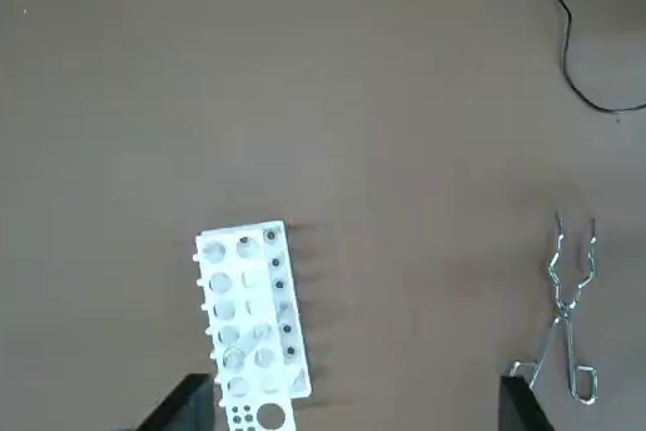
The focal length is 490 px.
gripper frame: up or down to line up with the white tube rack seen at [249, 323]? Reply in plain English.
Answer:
You'd move down.
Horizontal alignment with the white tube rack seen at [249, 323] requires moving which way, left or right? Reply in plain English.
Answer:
Left, I think.
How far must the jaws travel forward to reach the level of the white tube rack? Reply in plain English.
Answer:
34 cm forward.
